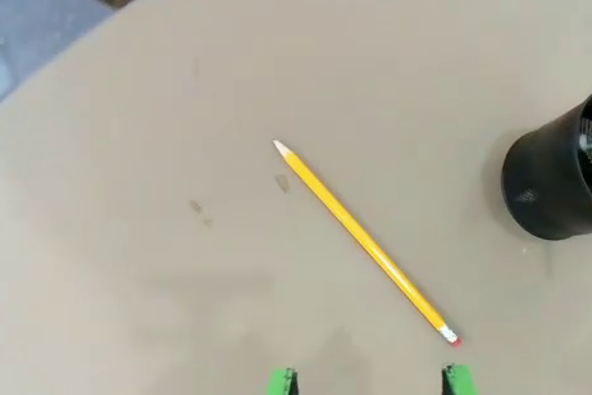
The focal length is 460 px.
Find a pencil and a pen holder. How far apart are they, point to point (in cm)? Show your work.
Pencil: at (288, 155), depth ≈ 29.1 cm
Pen holder: at (549, 198), depth ≈ 25.6 cm
Offset in the image plane ≈ 16.0 cm
Depth offset = 29.1 - 25.6 = 3.5 cm
Distance = √(offset in the image plane² + depth offset²) = √(16.0² + 3.5²) = 16.4 cm
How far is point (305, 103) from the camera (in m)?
0.297
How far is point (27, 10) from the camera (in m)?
1.091
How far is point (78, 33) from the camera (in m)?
1.119
